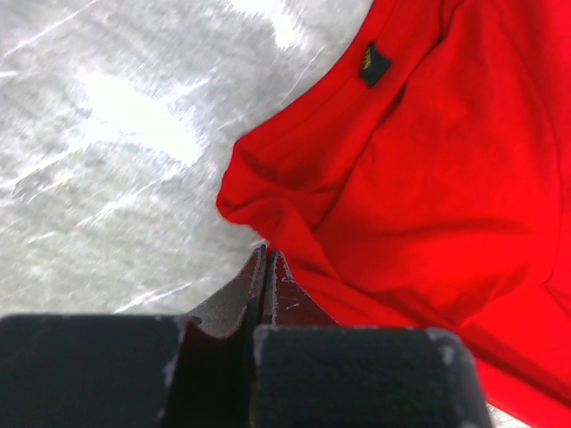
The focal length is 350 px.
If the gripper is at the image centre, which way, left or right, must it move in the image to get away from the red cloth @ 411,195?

left

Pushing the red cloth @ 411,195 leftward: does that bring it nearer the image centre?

yes

